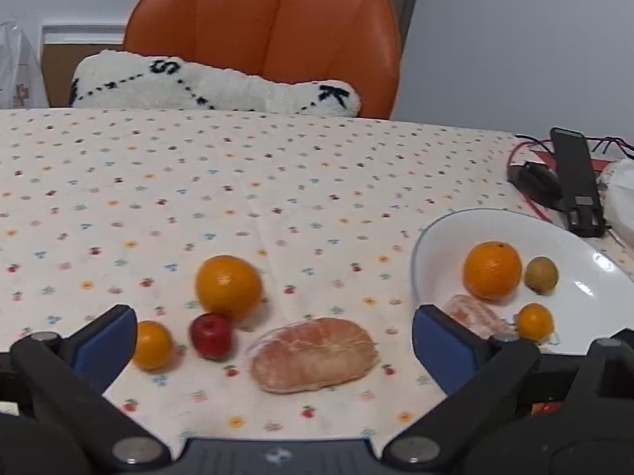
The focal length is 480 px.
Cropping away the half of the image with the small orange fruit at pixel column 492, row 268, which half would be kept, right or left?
left

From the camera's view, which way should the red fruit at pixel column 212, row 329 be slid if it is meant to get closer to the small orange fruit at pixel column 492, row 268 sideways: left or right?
right

